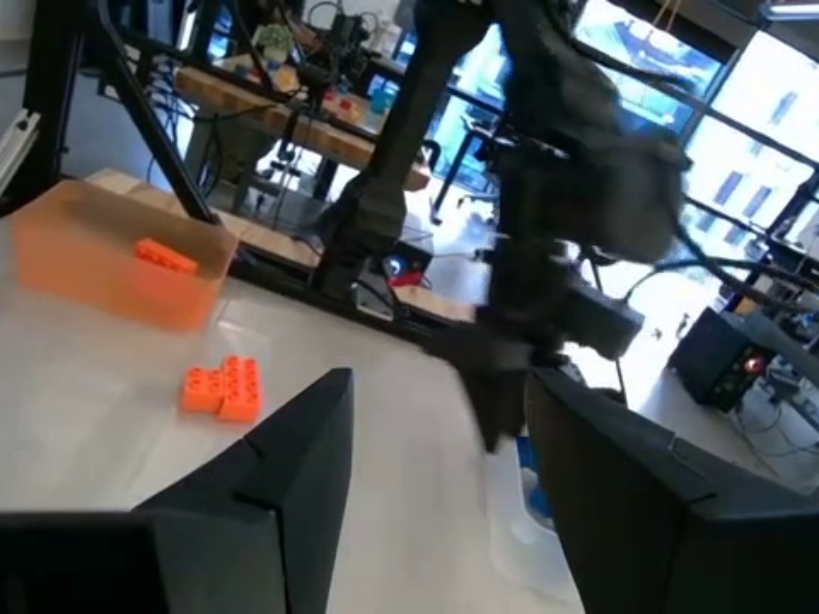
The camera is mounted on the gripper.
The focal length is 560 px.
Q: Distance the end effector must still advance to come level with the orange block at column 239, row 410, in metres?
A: 0.303 metres.
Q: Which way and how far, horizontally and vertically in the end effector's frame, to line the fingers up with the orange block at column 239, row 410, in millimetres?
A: Left: 145 millimetres and down: 191 millimetres.
